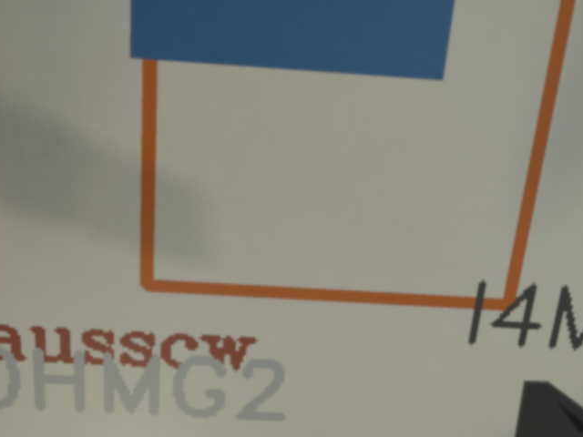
In camera coordinates, the surface at (x=24, y=175) has a depth of 10.8 cm.
In camera coordinates, the surface at (x=547, y=350) has a depth of 12.4 cm.
In camera coordinates, the surface at (x=356, y=165) has a depth of 11.1 cm.
In camera coordinates, the surface at (x=144, y=324) has a depth of 11.8 cm.
